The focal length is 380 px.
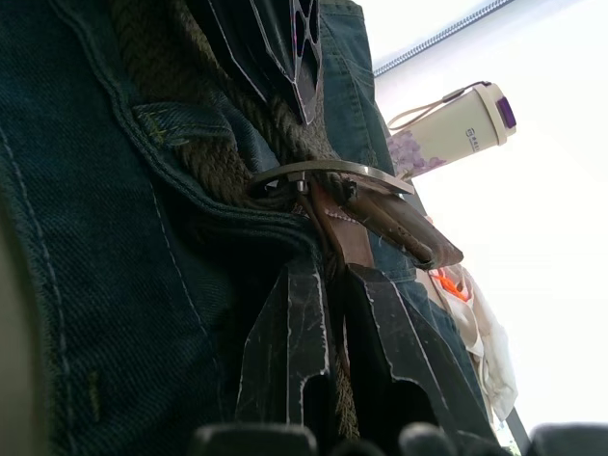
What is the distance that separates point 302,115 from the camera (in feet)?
0.377

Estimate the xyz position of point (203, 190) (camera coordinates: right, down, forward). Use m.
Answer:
(-0.028, -0.010, 0.103)

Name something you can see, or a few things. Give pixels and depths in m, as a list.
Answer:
- buckle [333, 171]: 0.099 m

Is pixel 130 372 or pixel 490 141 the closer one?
pixel 130 372

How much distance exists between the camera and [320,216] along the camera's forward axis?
99 mm

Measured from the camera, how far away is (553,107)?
29.34 inches

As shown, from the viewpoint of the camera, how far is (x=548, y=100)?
0.747 meters

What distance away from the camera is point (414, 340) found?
0.067m

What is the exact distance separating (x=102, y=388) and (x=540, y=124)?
894mm

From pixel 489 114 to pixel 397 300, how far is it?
1.615 ft

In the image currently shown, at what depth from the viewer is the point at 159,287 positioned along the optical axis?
94 millimetres

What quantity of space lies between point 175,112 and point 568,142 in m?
0.862

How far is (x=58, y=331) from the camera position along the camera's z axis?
0.070 metres

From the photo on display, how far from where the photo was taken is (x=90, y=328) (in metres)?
0.074

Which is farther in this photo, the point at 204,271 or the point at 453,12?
the point at 453,12

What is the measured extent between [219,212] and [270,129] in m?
0.031

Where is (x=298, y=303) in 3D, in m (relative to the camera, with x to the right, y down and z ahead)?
(-0.001, 0.014, 0.072)

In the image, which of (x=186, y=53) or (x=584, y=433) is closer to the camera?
(x=584, y=433)
